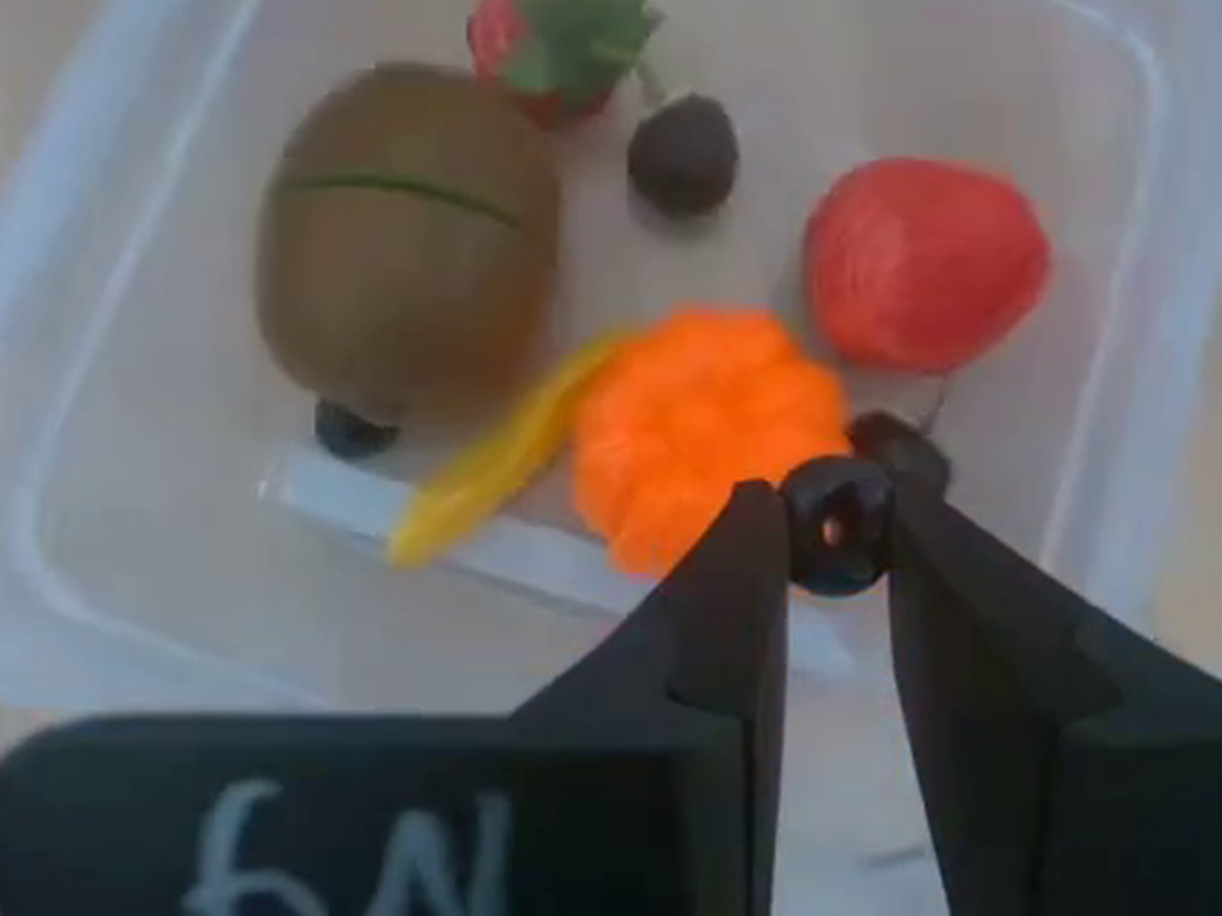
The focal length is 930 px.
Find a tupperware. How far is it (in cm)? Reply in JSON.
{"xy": [1171, 58], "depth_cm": 26.1}
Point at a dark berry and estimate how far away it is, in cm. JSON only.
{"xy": [682, 156], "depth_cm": 20.2}
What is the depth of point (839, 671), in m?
0.20
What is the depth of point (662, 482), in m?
0.17
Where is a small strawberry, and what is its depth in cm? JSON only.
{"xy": [553, 30], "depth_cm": 19.2}
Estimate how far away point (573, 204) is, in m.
0.23
